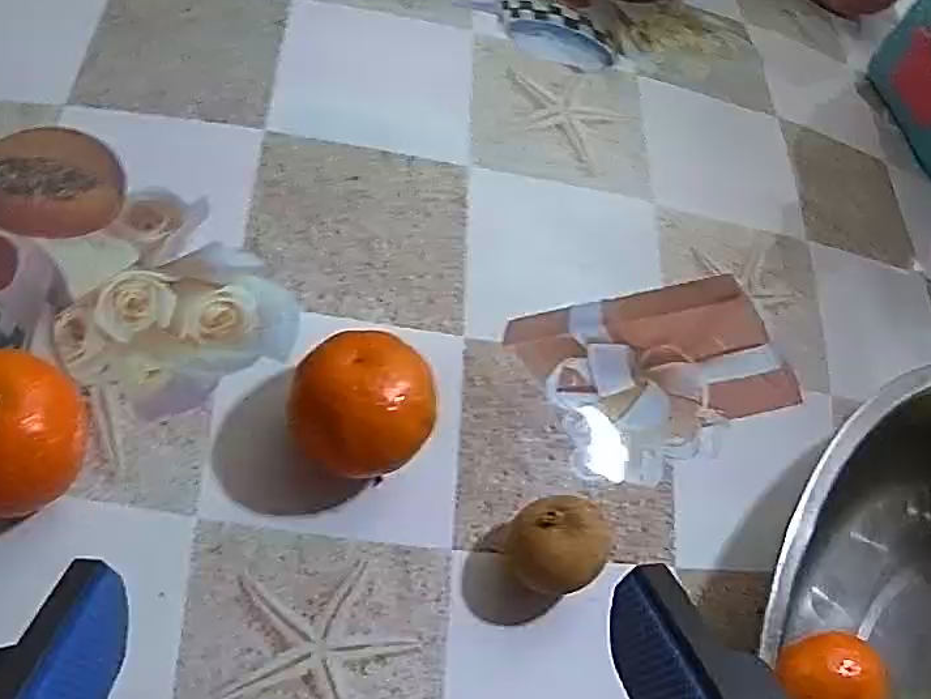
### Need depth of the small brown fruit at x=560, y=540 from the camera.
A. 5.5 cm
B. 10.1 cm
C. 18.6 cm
C

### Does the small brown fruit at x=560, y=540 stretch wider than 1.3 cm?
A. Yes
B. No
A

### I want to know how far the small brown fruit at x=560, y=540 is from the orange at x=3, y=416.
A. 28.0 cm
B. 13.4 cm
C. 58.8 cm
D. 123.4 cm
B

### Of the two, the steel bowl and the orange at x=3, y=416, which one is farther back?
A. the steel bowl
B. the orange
A

